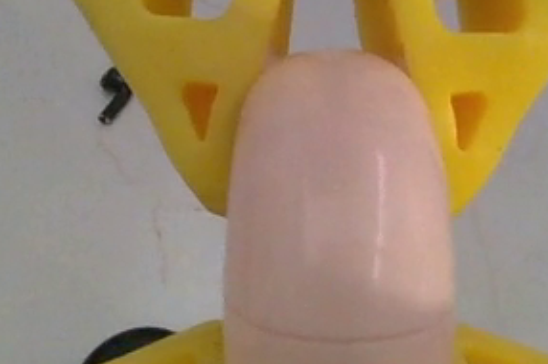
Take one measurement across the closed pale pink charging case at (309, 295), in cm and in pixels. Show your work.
Physical size ≈ 1.9 cm
Endpoints: (225, 295), (455, 295)
Size in pixels = 455 − 225 = 230 px
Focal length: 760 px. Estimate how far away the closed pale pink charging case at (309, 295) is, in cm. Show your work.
Depth = focal length × physical size / size in pixels = 760 × 1.9 / 230 = 6.3 cm
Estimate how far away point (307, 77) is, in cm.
7.1
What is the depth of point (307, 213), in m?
0.061
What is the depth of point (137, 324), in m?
0.289
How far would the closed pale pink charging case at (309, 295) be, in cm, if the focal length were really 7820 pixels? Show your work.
Depth = focal length × physical size / size in pixels = 7820 × 1.9 / 230 = 64.6 cm
